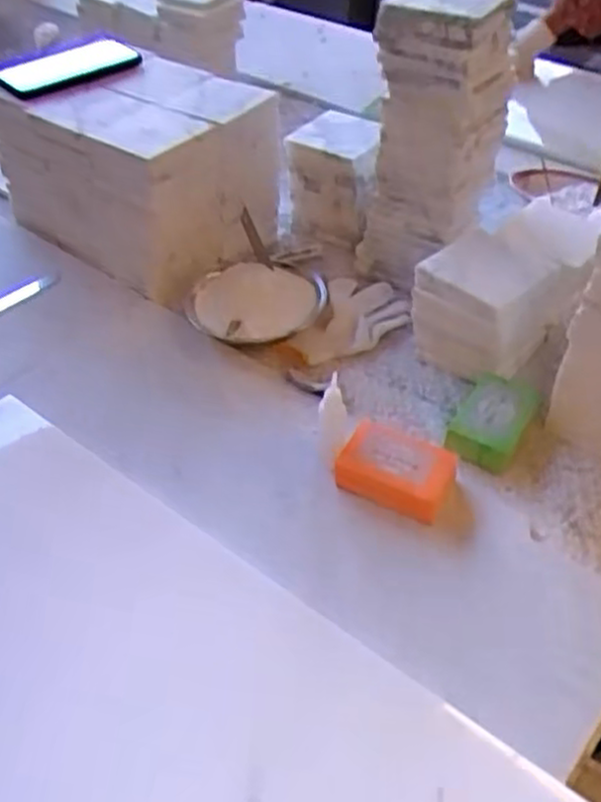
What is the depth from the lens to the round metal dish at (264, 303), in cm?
84.8
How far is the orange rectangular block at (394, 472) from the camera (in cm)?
67.4
